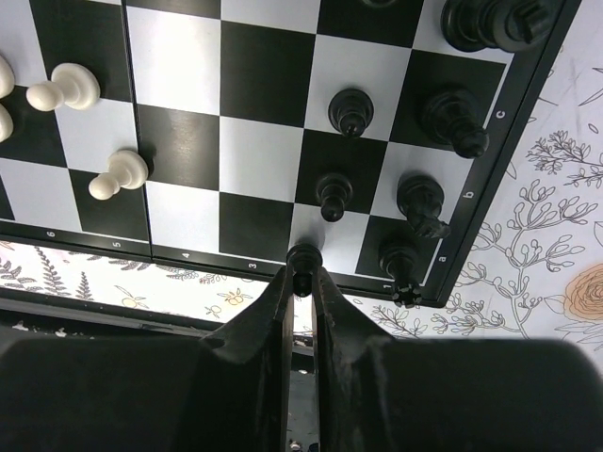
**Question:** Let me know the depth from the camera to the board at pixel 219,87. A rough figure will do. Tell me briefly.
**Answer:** The camera is 13cm from the board at pixel 219,87.

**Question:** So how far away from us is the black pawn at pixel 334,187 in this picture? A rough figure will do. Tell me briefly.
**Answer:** Its depth is about 14cm.

